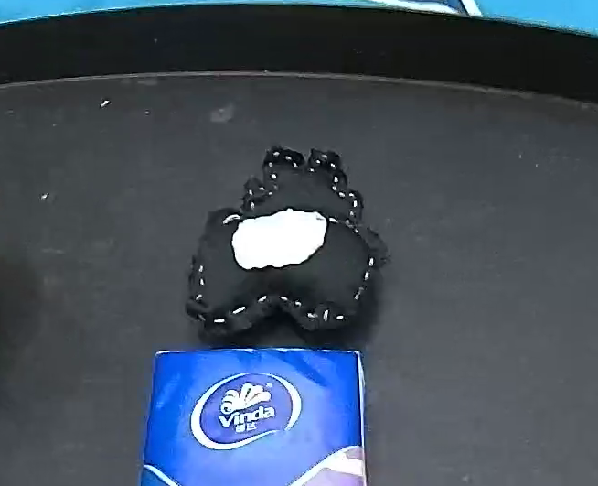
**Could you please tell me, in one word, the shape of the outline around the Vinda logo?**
Oval

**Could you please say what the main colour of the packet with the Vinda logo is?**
Mostly blue

**Guess how far pixel (419, 170) is from the lens. Report lengths in metres. Round it. Format: JSON**
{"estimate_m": 0.24}

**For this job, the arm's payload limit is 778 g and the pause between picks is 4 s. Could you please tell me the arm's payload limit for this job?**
The arm's payload limit for this job is 778 g.

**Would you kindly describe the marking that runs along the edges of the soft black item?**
White dashed stitching

**Is pixel (38, 320) set back farther from the camera than pixel (515, 182)? Format: JSON**
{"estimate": false}

**Can you tell how far the black stitched plush at (284, 264) is from the camera in metres? Round it. Format: JSON**
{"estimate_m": 0.18}

